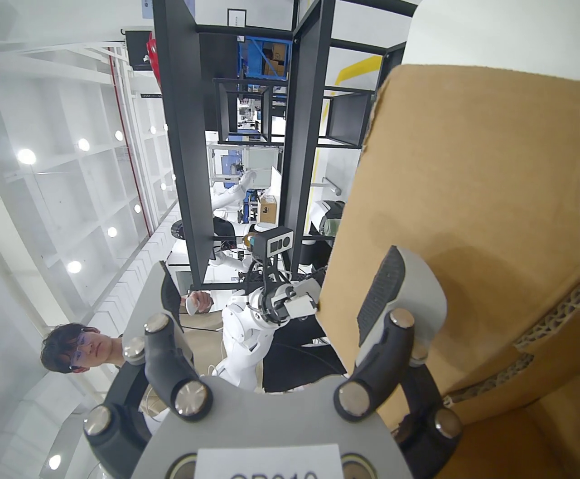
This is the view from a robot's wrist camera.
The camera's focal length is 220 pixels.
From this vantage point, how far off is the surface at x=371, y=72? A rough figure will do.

146 centimetres

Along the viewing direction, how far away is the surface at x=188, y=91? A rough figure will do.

54 centimetres

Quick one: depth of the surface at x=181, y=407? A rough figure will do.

5 centimetres

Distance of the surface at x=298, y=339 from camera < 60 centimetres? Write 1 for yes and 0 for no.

0

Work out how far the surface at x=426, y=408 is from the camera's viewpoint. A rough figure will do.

7 centimetres

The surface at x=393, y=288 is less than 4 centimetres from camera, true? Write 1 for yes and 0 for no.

0

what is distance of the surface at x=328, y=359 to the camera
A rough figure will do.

91 centimetres

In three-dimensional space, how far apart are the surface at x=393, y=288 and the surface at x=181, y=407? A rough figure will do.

7 centimetres

